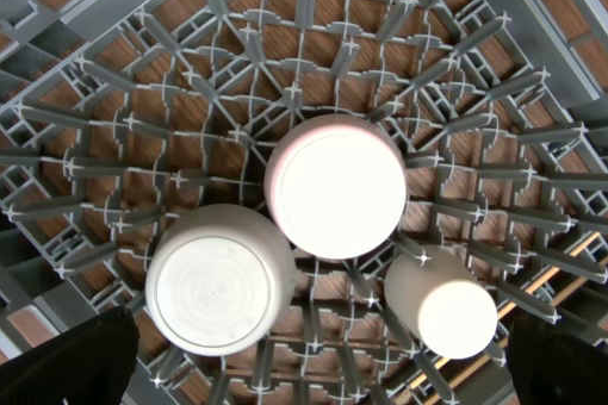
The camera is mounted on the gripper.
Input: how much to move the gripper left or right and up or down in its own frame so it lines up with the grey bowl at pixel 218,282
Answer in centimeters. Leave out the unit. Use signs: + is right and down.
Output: (-7.5, 10.9)
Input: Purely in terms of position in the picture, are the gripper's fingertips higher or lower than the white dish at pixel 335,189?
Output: lower
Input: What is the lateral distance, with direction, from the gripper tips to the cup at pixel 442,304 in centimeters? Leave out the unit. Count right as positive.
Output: 8.4
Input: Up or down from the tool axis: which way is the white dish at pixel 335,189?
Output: down
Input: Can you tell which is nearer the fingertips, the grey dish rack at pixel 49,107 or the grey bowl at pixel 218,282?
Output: grey bowl
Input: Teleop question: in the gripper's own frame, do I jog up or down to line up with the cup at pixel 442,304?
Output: down
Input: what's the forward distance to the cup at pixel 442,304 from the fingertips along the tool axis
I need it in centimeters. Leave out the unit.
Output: 13.9
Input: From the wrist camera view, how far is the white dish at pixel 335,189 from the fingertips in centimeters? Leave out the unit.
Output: 18.5
